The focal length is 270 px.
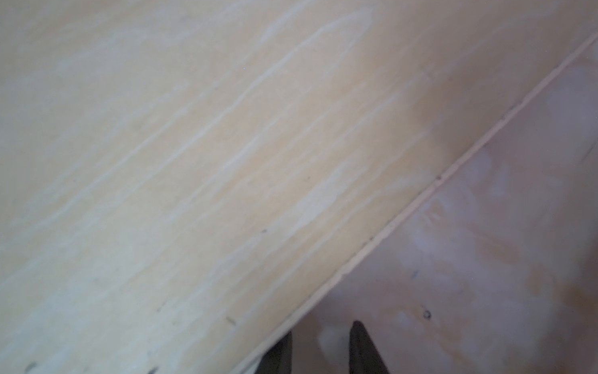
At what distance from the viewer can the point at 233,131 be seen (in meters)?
0.085

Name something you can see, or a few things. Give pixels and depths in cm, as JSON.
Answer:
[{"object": "board", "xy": [136, 137], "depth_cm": 8.4}]

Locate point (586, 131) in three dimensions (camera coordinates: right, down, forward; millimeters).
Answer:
(123, -22, 108)

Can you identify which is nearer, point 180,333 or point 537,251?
point 180,333

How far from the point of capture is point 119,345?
0.076m

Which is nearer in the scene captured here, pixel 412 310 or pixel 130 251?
pixel 130 251

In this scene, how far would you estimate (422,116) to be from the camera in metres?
0.087

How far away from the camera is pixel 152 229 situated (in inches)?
3.12

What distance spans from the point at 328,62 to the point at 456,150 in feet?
0.163

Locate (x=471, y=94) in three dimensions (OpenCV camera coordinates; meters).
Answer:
(0.059, -0.029, 0.088)

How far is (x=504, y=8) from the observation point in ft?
0.304

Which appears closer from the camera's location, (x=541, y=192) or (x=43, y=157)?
(x=43, y=157)

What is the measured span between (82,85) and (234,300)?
7.7 centimetres

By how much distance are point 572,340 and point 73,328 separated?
0.170m

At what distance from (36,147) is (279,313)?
8.4 cm

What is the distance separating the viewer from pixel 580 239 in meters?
0.103

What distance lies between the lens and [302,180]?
83 millimetres

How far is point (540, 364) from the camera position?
98 millimetres
